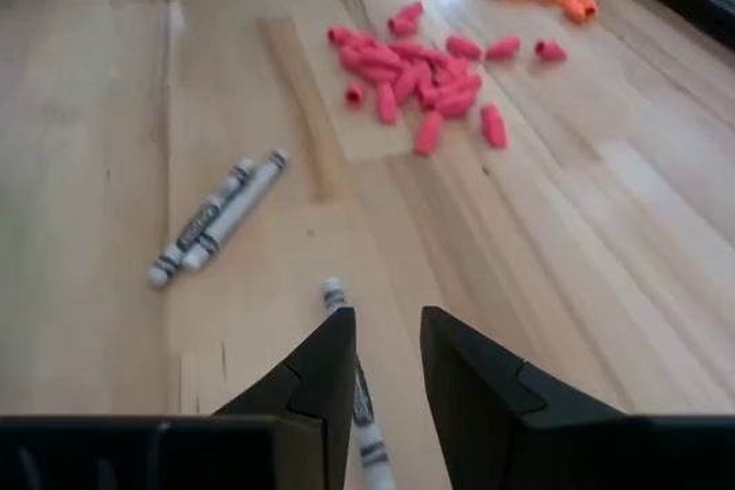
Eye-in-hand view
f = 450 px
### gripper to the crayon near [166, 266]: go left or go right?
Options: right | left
left

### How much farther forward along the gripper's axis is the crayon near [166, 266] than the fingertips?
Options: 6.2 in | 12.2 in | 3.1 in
3.1 in

